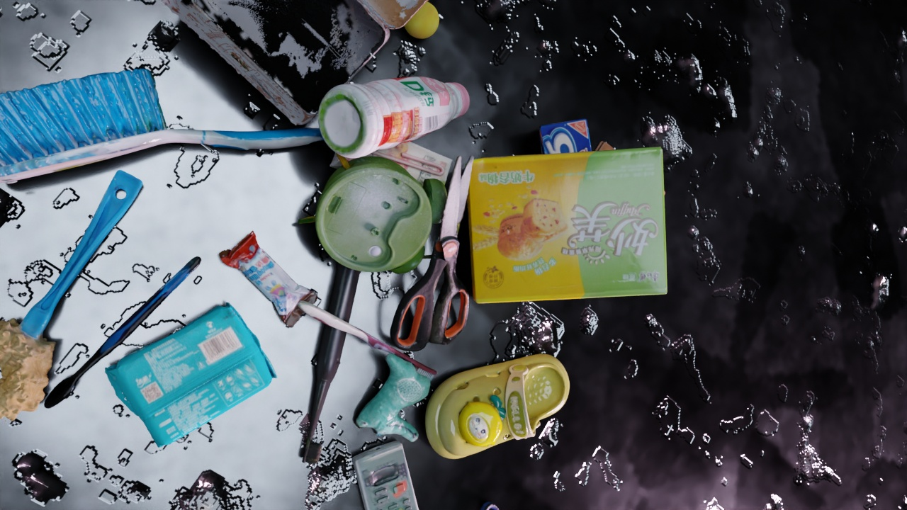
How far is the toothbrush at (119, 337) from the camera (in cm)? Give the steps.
Edges: (46, 407), (200, 261)
Physical size parallel to the image plane ≈ 20.3 cm
Apparent size = √((200 - 46)² + (407 - 261)²) = 212 px
Focal length ≈ 650 px
Depth = focal length · physical size / apparent size = 650 · 20.3 / 212 = 62.2 cm
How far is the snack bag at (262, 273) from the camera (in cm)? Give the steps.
Edges: (234, 245), (304, 313)
Physical size parallel to the image plane ≈ 9.9 cm
Apparent size = √((304 - 234)² + (313 - 245)²) = 98 px
Depth = focal length · physical size / apparent size = 650 · 9.9 / 98 = 65.7 cm
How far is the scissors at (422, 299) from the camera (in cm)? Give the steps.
Edges: (472, 159), (397, 347)
Physical size parallel to the image plane ≈ 21.0 cm
Apparent size = √((472 - 397)² + (347 - 159)²) = 202 px
Depth = focal length · physical size / apparent size = 650 · 21.0 / 202 = 67.6 cm
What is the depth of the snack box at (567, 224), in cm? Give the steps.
Edges: (468, 224), (665, 224)
Physical size parallel to the image plane ≈ 21.7 cm
Apparent size = 665 - 468 = 197 px
Depth = focal length · physical size / apparent size = 650 · 21.7 / 197 = 71.6 cm
